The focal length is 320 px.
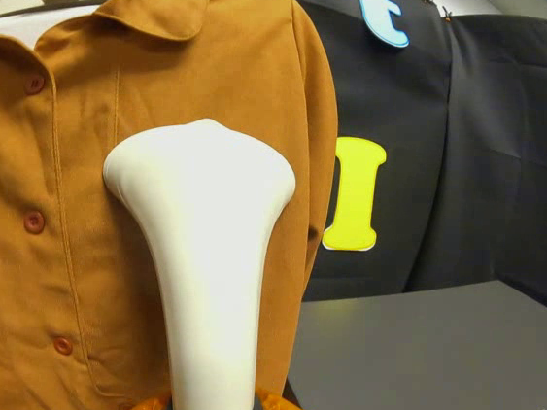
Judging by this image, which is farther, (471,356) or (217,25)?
(471,356)

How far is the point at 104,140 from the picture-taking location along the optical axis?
167mm

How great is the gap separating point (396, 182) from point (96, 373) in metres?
0.846

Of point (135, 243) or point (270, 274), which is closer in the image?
point (135, 243)

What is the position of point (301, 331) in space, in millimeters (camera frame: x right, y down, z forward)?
(33, 148, 305)

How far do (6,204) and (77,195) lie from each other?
0.161 feet

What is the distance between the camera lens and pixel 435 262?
918 mm

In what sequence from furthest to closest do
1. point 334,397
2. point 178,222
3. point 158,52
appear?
point 334,397
point 158,52
point 178,222

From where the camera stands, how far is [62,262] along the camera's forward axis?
0.159m

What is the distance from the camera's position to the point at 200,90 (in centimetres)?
18.7

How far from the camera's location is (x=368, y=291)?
890mm

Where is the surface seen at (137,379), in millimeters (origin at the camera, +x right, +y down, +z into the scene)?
(-93, 140, 177)

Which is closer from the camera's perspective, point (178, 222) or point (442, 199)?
point (178, 222)

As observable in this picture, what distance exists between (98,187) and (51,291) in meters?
0.083

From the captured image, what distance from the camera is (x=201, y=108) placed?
0.188m

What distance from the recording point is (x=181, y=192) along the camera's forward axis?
0.404ft

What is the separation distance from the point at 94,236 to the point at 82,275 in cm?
3.0

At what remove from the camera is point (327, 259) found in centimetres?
78.9

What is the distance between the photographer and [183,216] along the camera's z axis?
118mm

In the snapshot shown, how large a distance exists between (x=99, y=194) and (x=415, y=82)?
930 millimetres

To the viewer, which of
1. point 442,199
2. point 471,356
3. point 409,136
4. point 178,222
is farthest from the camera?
point 442,199

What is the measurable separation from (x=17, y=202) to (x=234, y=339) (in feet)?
0.517

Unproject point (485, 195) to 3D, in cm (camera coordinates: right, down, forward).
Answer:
(64.7, -6.4, 81.2)
